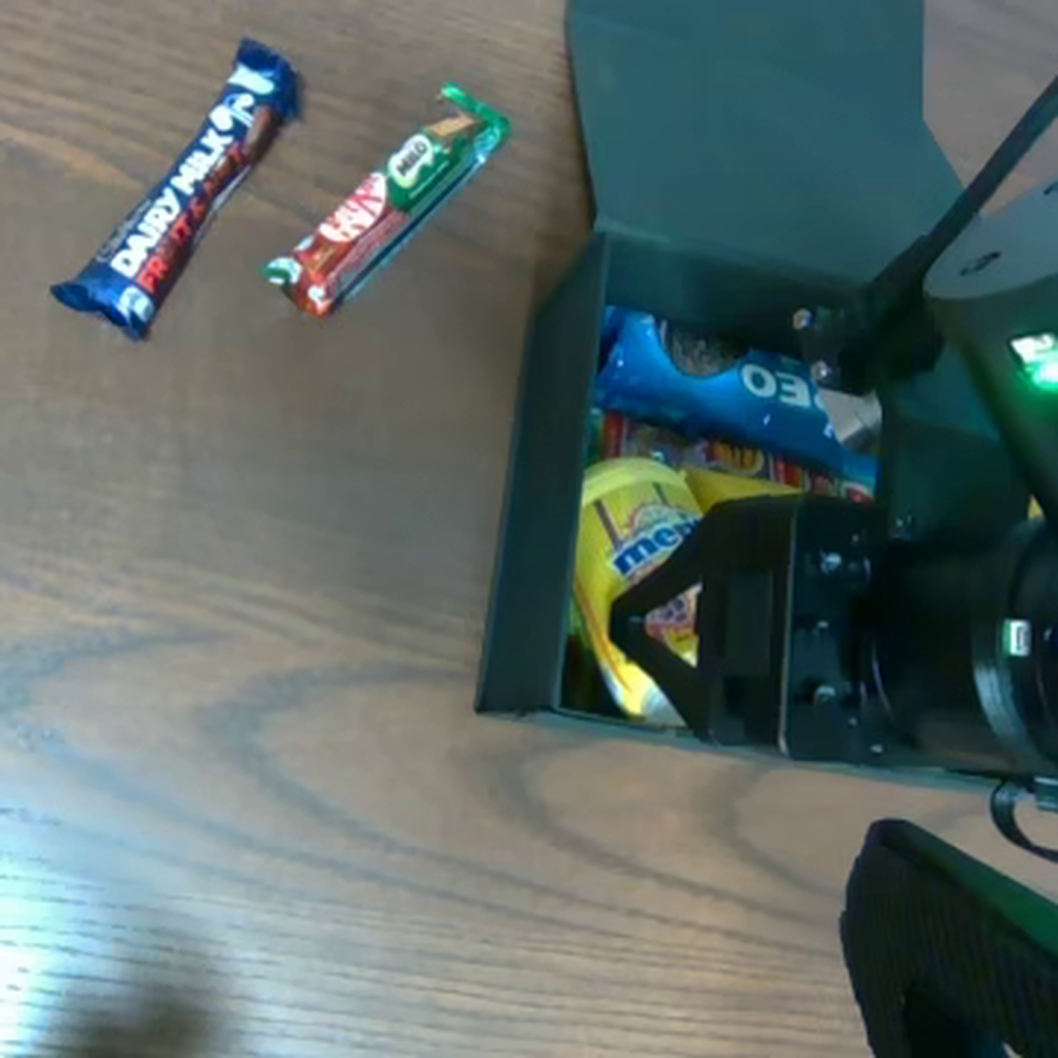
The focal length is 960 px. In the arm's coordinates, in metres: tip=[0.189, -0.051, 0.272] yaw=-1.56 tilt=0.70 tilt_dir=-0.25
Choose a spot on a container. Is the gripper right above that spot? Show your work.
Container: pixel (527, 530)
Going straight down, the gripper lands at: (240, 775)
Gap right in the picture ≈ 0.106 m
Gap up in the picture ≈ 0.094 m
Picture right, in the arm's axes = (cos(yaw), sin(yaw)) = (cos(-1.56), sin(-1.56)) = (0.011, -1.000)
Picture up, in the arm's axes = (-sin(yaw), cos(yaw)) = (1.000, 0.011)
Move = gap right · picture right + gap up · picture up = 0.106 · (0.011, -1.000) + 0.094 · (1.000, 0.011) = (0.095, -0.105) m
Target = tip + move = (0.189, -0.051) + (0.095, -0.105) = (0.284, -0.156) m
Distance to move = √(0.095² + (-0.105)²) = 0.142 m
Lined up (within 0.02 m)? 0.142 ≥ 0.02, so no
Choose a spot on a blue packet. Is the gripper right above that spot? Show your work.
Blue packet: pixel (718, 374)
Going straight down, the gripper lands at: (240, 775)
Gap right in the picture ≈ 0.184 m
Gap up in the picture ≈ 0.160 m
Picture right, in the arm's axes = (cos(yaw), sin(yaw)) = (cos(-1.56), sin(-1.56)) = (0.011, -1.000)
Picture up, in the arm's axes = (-sin(yaw), cos(yaw)) = (1.000, 0.011)
Move = gap right · picture right + gap up · picture up = 0.184 · (0.011, -1.000) + 0.160 · (1.000, 0.011) = (0.162, -0.182) m
Target = tip + move = (0.189, -0.051) + (0.162, -0.182) = (0.351, -0.233) m
Distance to move = √(0.162² + (-0.182)²) = 0.244 m
Lined up (within 0.02 m)? 0.244 ≥ 0.02, so no
